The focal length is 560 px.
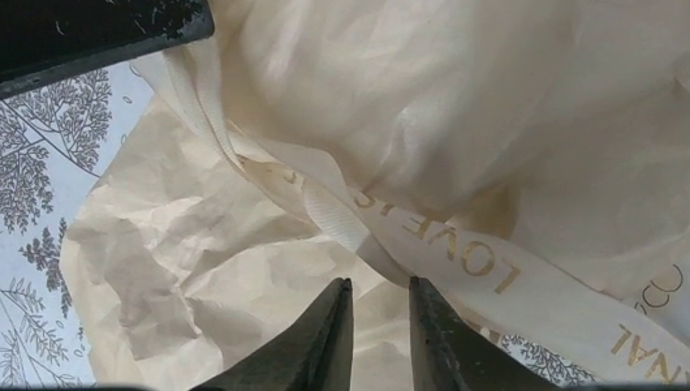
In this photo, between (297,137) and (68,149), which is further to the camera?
(68,149)

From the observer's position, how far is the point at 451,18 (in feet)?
0.49

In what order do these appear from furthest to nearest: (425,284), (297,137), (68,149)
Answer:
(68,149) → (297,137) → (425,284)

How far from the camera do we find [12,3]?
5.52 inches

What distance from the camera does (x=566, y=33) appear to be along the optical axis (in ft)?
0.45

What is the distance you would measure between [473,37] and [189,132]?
0.338 feet

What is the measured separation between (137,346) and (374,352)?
0.269 ft

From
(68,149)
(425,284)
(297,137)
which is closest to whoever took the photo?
(425,284)

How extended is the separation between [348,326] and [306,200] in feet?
0.14

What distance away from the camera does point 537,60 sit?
0.469 feet

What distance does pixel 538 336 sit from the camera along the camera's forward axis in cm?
15.4

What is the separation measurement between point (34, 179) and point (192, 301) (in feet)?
0.42

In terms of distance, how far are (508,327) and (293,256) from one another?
0.237 feet

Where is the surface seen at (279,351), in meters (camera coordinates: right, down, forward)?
(-0.011, 0.026, 0.093)

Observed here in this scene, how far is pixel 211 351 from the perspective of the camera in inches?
7.49

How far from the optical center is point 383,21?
15.9 cm

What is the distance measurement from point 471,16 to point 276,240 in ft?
0.30

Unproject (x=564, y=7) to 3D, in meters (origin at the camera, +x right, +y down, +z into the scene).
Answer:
(0.054, -0.046, 0.137)

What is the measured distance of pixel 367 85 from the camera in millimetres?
164

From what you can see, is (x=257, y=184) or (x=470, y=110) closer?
(x=470, y=110)

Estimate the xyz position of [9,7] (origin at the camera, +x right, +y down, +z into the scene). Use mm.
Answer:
(-79, -44, 140)

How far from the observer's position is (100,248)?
0.20 m

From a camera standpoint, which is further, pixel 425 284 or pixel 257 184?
pixel 257 184
